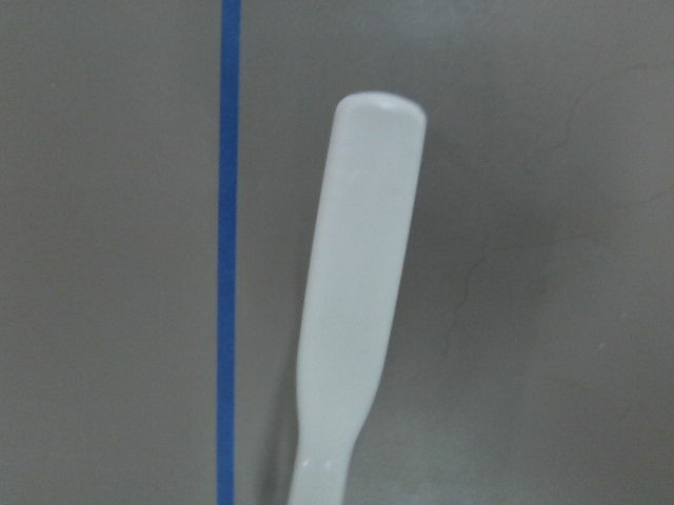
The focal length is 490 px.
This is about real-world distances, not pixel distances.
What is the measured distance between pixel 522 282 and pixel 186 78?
20.1 cm

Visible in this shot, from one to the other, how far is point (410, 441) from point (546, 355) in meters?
0.09

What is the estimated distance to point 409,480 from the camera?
26.5 centimetres

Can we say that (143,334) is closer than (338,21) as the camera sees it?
No

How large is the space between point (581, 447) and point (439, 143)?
17.5cm

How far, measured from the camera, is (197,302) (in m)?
0.26

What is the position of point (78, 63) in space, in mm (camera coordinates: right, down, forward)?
(-136, -98, 254)

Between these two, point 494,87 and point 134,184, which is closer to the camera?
point 494,87

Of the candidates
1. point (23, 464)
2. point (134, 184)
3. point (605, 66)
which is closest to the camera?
point (605, 66)

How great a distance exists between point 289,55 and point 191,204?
9.2 centimetres

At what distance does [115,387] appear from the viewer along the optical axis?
272 millimetres

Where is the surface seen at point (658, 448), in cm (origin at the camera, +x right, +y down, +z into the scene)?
(16.7, 10.3, 25.2)

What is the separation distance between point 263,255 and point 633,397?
0.20m

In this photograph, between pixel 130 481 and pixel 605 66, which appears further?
pixel 130 481

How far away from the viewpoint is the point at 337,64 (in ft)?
0.80

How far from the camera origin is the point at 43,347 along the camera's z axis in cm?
27.3

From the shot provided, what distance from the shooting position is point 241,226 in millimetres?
257

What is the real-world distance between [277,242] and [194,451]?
12.8 centimetres

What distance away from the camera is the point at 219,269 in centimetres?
26.1

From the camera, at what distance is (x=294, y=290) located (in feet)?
0.85

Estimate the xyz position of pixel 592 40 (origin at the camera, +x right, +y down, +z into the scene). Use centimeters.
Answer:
(12.2, -10.1, 23.2)

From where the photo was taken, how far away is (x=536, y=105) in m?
0.24

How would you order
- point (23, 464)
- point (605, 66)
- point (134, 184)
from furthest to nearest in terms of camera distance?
point (23, 464), point (134, 184), point (605, 66)
